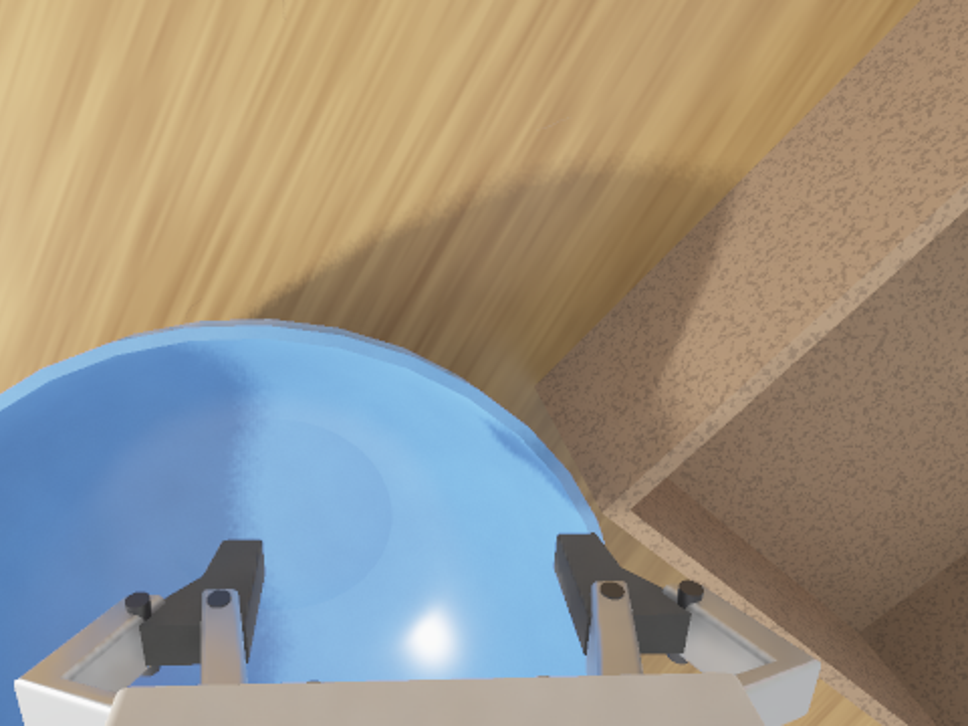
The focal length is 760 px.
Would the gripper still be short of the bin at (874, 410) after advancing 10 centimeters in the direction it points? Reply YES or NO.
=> NO.
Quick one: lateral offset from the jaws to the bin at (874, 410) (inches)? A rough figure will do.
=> Right 6 inches.
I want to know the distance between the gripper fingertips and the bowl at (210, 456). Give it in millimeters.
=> 96 millimeters.
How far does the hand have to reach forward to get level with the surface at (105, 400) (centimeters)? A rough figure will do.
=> 5 centimeters.
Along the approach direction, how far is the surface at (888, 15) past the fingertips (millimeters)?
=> 82 millimeters.
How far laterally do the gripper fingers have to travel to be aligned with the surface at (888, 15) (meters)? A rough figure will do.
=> Right 0.13 meters.
